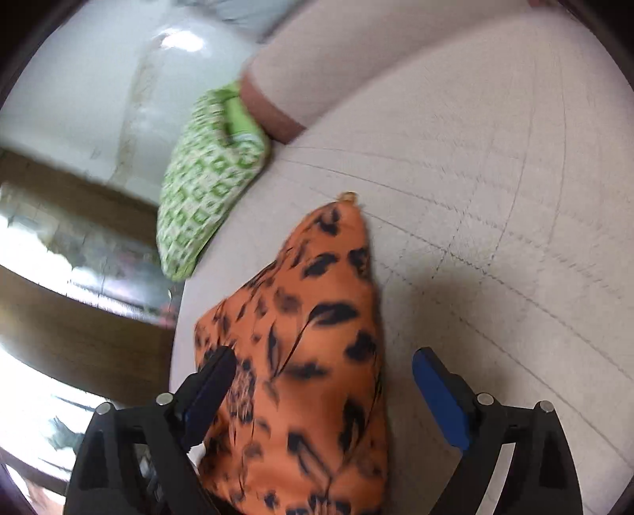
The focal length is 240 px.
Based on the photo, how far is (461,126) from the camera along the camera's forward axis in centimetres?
16.4

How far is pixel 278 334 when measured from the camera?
0.534 feet

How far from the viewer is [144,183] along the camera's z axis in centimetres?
100.0

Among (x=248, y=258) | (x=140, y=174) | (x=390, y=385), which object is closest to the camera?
(x=390, y=385)

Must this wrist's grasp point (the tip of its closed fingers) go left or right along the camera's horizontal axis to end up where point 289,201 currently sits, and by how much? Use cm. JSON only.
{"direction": "left", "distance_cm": 4.5}

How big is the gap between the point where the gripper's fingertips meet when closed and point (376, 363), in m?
0.040

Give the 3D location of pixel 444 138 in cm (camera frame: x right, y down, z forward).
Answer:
(11.6, -12.9, 17.6)

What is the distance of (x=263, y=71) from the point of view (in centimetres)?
36.8

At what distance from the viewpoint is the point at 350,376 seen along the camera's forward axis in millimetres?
129

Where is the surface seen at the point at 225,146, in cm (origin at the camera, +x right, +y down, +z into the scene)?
(-19.0, -26.5, 41.6)

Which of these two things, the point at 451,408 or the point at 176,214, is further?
the point at 176,214

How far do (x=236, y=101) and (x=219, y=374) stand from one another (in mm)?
652

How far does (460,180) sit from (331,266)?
4.78 inches

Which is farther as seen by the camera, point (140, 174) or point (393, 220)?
point (140, 174)

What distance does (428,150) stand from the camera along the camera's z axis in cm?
18.7

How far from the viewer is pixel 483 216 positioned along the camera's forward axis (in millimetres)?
133

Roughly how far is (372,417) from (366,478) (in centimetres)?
3.9

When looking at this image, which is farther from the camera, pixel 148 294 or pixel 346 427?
pixel 148 294

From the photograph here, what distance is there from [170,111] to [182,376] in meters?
1.026

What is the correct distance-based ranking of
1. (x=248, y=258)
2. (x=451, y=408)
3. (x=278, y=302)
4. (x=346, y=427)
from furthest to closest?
(x=248, y=258), (x=278, y=302), (x=346, y=427), (x=451, y=408)

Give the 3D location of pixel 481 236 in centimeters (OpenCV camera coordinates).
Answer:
(10.5, -2.7, 13.1)

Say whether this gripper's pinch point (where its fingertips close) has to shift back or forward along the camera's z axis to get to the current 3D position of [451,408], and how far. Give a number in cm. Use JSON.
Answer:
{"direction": "back", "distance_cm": 6.1}

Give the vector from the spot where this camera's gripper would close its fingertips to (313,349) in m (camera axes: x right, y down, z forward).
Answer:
(-0.004, 0.006, 0.010)

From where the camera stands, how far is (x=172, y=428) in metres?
0.055

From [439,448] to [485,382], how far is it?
0.152 feet

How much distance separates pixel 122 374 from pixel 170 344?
33.0 cm

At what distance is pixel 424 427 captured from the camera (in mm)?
114
